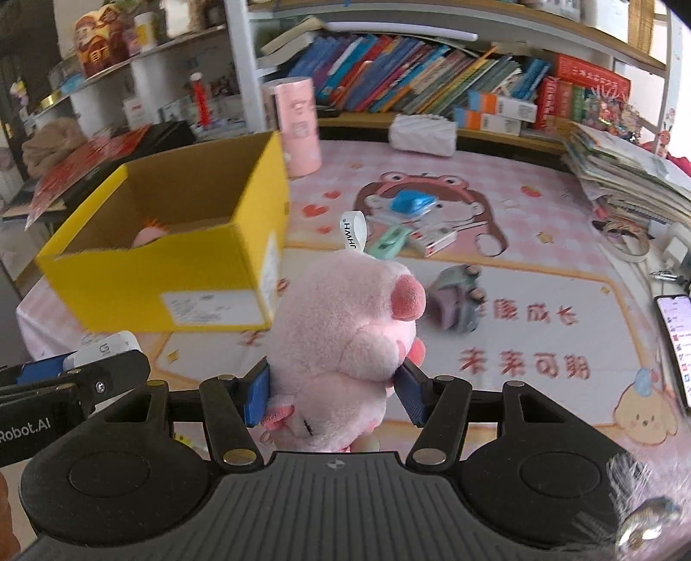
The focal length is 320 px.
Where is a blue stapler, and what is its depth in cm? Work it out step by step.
Position in the image: (412, 203)
Edges: (392, 198), (430, 210)
Span in pixels = sqrt((430 - 392)^2 + (210 - 198)^2) = 40 px
Real span: about 5.3 cm
Distance from the camera = focal length * real span / span in pixels = 320 * 5.3 / 40 = 42.4 cm
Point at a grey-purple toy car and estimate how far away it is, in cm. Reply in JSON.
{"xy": [454, 297], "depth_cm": 26.0}
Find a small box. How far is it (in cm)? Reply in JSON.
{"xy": [435, 240], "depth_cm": 35.0}
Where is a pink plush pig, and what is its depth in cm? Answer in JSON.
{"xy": [345, 341], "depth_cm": 11.8}
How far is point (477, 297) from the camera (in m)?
0.25
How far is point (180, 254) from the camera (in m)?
0.23
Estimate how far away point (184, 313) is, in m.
0.28
